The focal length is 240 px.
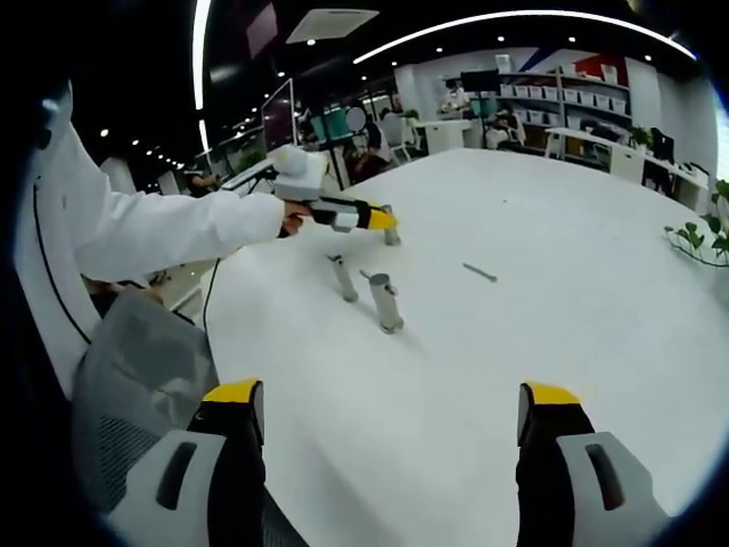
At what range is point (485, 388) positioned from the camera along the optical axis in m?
0.178

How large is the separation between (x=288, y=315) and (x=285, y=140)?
0.653m

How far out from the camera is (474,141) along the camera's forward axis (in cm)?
328.1

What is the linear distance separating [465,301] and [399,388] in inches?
4.89

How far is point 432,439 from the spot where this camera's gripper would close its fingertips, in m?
0.079

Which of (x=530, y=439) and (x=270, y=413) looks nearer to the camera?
(x=530, y=439)

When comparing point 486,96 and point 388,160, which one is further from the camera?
point 486,96

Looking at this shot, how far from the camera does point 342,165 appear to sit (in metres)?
2.117

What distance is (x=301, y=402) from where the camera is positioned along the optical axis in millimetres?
204

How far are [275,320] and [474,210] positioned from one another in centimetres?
40.3

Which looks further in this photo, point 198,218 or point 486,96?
point 486,96

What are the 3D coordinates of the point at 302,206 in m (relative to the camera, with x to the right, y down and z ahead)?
(-0.105, -0.098, 0.307)

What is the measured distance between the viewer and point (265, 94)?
3.488m

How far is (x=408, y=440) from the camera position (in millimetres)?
159

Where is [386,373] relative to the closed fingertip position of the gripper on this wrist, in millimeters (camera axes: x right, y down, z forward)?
(2, 26, 89)

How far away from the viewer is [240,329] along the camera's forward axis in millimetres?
309

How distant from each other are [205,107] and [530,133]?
21.819 feet

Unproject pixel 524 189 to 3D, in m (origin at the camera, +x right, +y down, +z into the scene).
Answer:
(0.351, -0.217, 0.484)

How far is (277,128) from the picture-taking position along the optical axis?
0.692 meters

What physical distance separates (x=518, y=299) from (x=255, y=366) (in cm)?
31.8

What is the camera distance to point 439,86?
160.12 inches

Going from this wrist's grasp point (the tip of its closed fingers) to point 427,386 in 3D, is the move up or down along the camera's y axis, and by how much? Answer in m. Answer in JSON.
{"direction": "down", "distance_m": 0.032}

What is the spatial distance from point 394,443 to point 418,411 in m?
0.034

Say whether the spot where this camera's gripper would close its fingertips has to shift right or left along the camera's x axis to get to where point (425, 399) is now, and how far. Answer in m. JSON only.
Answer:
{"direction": "right", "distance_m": 0.035}

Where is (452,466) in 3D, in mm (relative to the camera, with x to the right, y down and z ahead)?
(54, 138, 133)

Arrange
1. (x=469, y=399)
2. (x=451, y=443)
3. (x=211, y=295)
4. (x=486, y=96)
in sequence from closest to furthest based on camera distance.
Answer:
(x=451, y=443) → (x=469, y=399) → (x=211, y=295) → (x=486, y=96)

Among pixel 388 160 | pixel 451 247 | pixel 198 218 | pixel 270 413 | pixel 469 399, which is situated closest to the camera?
pixel 469 399
